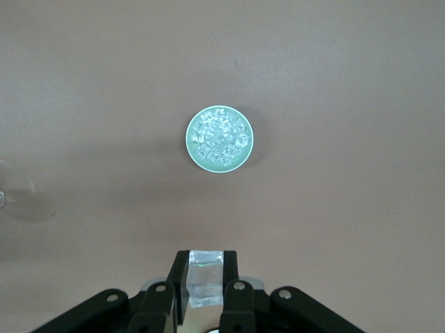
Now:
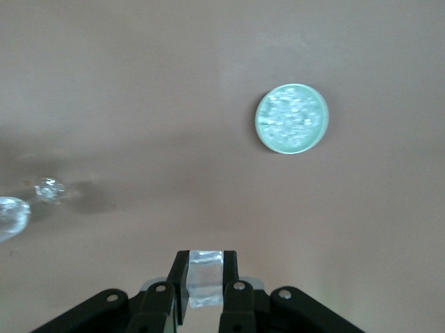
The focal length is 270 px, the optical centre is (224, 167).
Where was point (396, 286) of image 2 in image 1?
[331, 305]
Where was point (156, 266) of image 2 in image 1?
[94, 276]
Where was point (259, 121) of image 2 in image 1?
[191, 139]
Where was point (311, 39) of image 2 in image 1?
[243, 63]
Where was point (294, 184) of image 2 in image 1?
[229, 201]
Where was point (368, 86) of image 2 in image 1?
[299, 110]
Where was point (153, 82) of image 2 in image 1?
[91, 96]
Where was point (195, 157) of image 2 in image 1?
[133, 170]
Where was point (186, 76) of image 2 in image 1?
[124, 93]
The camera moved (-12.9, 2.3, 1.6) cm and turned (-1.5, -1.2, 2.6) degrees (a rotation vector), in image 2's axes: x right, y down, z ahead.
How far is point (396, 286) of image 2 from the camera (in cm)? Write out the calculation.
Match in image 1: (331, 305)
Lens distortion: small
Corrected for the turn = (331, 305) rotated by (1.5, 1.2, -2.6) degrees = (342, 292)
Disparity in x = 342 - 396 = -54 px
Pixels from centre = 342 - 224 = 118 px
Depth = (focal length · move right - pixels from centre · move ahead) / disparity = (270 · (-12.9) - 118 · 1.6) / (-54) = (-3483 - 188.8) / (-54) = -3671.8 / (-54) = 68.0 cm
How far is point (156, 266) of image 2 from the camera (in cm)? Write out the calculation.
Match in image 1: (94, 276)
Lens distortion: small
Corrected for the turn = (94, 276) rotated by (1.5, 1.2, -2.6) degrees = (107, 272)
Disparity in x = 107 - 156 = -49 px
Pixels from centre = 107 - 224 = -117 px
Depth = (focal length · move right - pixels from centre · move ahead) / disparity = (270 · (-12.9) - (-117) · 1.6) / (-49) = (-3483 - (-187.2)) / (-49) = -3295.8 / (-49) = 67.3 cm
